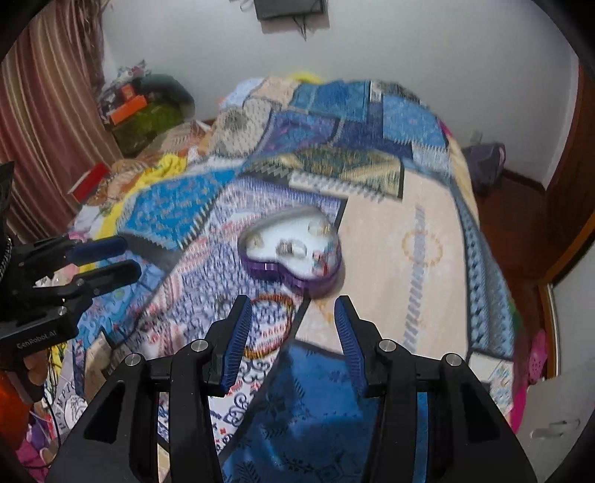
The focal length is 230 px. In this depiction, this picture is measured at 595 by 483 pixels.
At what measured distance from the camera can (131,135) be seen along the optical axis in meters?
1.272

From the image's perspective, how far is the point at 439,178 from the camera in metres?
0.337

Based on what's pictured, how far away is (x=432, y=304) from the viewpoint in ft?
0.632

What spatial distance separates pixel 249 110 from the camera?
61.5 cm

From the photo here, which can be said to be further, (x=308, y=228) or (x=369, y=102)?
(x=369, y=102)

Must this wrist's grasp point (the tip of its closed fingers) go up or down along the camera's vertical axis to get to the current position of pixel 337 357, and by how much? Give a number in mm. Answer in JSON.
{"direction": "down", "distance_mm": 53}

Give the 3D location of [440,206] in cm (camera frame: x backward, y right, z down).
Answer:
(-27.7, 21.7, -5.7)

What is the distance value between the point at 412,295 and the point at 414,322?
30mm

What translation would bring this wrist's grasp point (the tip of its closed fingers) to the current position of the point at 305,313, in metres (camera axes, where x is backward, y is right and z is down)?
(-0.069, 0.013, 0.023)

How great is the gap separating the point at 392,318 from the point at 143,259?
297 mm

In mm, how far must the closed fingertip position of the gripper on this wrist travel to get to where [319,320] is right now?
74

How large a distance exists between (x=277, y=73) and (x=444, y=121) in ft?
3.777

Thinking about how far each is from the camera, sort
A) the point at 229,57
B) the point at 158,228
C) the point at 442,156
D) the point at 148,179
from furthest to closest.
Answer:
the point at 229,57 → the point at 148,179 → the point at 442,156 → the point at 158,228

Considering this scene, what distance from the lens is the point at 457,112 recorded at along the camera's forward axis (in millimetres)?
1008

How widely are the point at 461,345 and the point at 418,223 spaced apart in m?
0.161

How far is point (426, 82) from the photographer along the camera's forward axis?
94.8 cm

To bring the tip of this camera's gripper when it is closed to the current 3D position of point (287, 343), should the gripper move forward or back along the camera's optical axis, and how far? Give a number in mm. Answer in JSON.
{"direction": "forward", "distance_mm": 49}

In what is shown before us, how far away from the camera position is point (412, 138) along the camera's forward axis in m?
0.520

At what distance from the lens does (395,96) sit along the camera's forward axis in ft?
1.859

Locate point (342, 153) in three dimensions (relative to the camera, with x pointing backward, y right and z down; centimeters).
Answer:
(-34.9, 8.6, -15.1)

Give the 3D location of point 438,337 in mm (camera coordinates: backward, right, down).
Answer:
(-168, 138, 85)

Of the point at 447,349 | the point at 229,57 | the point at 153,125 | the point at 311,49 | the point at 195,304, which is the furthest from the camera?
the point at 153,125

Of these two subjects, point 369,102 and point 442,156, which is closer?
point 442,156

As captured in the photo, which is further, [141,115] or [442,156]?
[141,115]

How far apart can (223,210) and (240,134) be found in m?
0.404

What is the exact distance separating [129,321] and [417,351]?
0.305m

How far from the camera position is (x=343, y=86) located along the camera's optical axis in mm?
639
